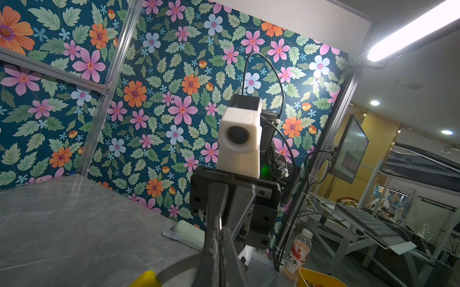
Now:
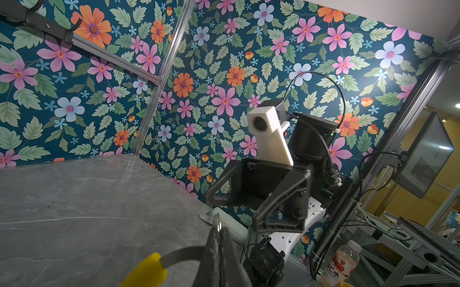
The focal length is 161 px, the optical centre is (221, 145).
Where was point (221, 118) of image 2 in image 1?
[179, 128]
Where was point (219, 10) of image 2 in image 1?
[168, 17]
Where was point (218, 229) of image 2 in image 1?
on the gripper
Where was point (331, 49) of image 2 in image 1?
[275, 61]
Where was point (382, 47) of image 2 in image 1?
[313, 60]
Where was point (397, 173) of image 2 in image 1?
[331, 167]
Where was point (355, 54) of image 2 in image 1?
[294, 65]
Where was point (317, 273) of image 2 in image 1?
[280, 264]
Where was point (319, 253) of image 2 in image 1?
[280, 246]
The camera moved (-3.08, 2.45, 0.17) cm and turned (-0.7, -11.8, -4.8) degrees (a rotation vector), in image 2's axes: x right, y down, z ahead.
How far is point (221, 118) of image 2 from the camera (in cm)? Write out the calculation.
Same point in image 1: (179, 128)
Lens distortion: small
Without the rotation = (179, 128) rotated by (0.7, 11.8, 4.8) degrees = (215, 125)
Parallax in y = 125 - 118 = 7 px, too small to triangulate
Depth by eye: about 79.2 cm
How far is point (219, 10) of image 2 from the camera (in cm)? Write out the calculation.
Same point in image 1: (168, 17)
Lens distortion: small, but non-square pixels can throw off triangulation
Depth by eye: about 76.1 cm
